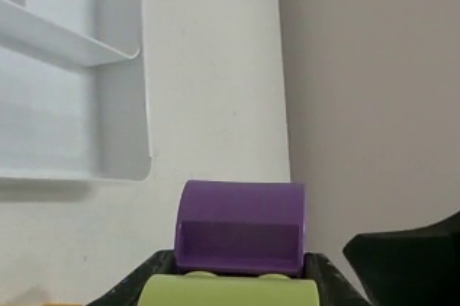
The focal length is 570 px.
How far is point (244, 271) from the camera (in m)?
0.139
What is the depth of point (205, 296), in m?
0.102
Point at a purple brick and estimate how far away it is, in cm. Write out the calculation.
Location: (240, 225)
Edges: (176, 226), (304, 230)
Apparent size = √((304 - 176)² + (230 - 226)²) = 128 px
True size ≈ 3.2 cm
Distance = focal length · true size / apparent size = 570 · 3.2 / 128 = 14.2 cm
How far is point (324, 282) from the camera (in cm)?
11.9
